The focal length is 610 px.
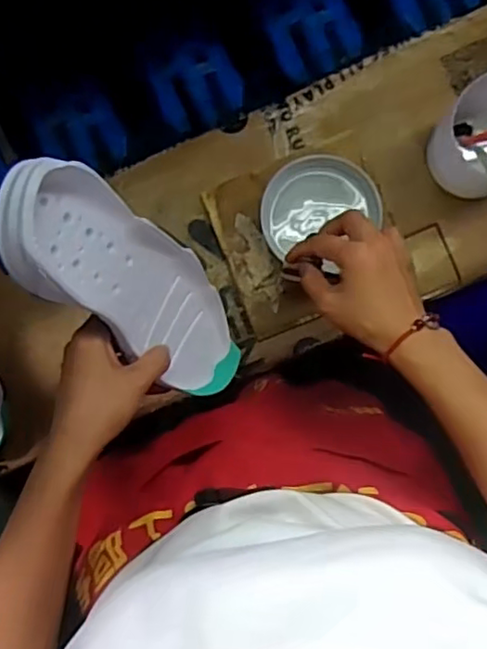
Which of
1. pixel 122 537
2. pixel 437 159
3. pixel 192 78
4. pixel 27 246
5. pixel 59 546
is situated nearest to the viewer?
pixel 27 246

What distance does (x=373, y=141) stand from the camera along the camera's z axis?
2.214 feet

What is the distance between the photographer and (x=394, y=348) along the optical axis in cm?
46.3

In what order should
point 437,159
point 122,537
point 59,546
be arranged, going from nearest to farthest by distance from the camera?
point 59,546
point 122,537
point 437,159

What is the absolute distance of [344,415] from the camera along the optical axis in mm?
634

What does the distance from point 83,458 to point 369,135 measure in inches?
18.30

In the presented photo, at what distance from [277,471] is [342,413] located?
0.709 feet

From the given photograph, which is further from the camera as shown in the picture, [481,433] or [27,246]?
[481,433]

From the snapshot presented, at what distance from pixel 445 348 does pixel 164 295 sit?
0.214 metres

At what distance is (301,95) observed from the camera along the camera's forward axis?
0.662 metres

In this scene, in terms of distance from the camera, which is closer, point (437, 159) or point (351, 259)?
point (351, 259)

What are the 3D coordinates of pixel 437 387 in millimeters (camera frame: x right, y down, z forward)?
(141, 47, 447)

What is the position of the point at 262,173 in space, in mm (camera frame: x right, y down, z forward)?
(20, -157, 664)

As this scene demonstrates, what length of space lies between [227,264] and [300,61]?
0.245m

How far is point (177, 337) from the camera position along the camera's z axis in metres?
0.496

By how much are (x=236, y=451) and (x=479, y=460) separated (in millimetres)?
173

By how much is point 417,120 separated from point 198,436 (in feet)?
1.357

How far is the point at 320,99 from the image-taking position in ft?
2.169

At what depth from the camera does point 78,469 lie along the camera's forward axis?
0.398 meters

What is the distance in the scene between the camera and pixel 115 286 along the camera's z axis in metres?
0.430

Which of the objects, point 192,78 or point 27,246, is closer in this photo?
point 27,246

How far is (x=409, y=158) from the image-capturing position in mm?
676

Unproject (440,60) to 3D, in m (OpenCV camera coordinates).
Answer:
(0.206, -0.273, 0.668)
